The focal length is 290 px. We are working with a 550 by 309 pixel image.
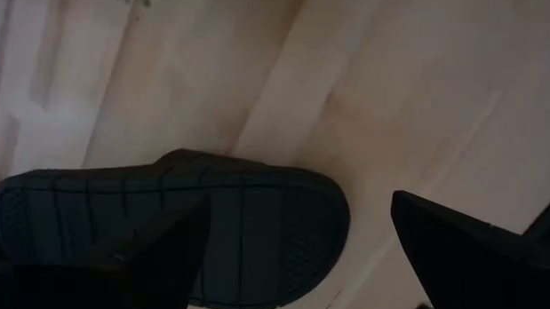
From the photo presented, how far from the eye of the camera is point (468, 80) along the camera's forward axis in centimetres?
17.6

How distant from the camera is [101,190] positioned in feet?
0.609

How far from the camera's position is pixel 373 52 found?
19.0cm

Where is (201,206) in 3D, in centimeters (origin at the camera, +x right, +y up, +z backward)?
(-2.4, -1.7, -9.3)

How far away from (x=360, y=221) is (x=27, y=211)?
0.237m

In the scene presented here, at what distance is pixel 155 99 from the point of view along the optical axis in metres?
0.250

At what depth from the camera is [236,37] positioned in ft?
0.717

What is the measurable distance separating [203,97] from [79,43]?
14.1 centimetres

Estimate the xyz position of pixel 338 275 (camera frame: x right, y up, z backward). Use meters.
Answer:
(0.049, -0.094, -0.221)

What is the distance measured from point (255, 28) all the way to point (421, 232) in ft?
0.595

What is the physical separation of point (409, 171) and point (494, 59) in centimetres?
8.3

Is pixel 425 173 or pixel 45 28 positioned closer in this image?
pixel 425 173

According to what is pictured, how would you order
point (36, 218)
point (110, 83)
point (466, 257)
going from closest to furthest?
1. point (466, 257)
2. point (36, 218)
3. point (110, 83)

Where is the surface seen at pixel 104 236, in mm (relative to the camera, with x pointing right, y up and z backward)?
(-116, -56, -193)

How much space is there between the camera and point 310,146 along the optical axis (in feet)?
0.699

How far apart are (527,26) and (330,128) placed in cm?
12.6

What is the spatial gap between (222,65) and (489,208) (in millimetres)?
212

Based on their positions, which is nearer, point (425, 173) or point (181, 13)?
point (425, 173)

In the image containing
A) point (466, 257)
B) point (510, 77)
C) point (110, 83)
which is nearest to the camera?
point (466, 257)

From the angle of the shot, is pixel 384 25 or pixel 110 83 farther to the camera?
pixel 110 83

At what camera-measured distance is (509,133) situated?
0.570 feet

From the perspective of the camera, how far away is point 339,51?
197 millimetres

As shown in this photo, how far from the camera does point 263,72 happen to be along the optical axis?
8.50 inches
